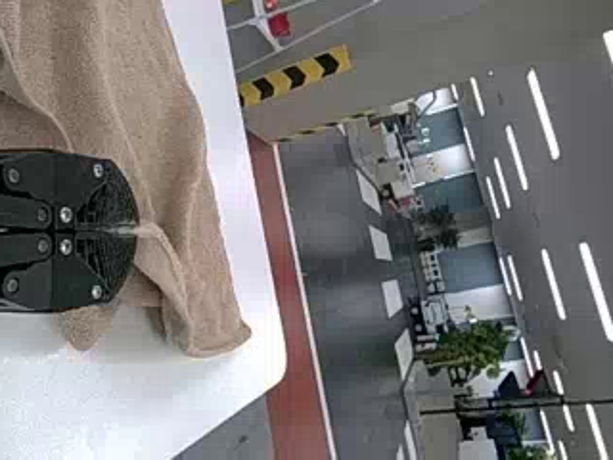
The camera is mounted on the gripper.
depth at the surface at <282, 48>: 2.19 metres.
depth at the surface at <328, 188>: 4.76 metres.
depth at the surface at <589, 98>: 4.35 metres.
depth at the surface at <541, 156>: 6.56 metres.
depth at the surface at <485, 296>: 12.91 metres.
depth at the surface at <142, 33>: 0.38 metres.
the surface at <378, 278> depth value: 6.38 metres.
range the surface at <142, 33> to the surface at <541, 156>: 7.28 metres.
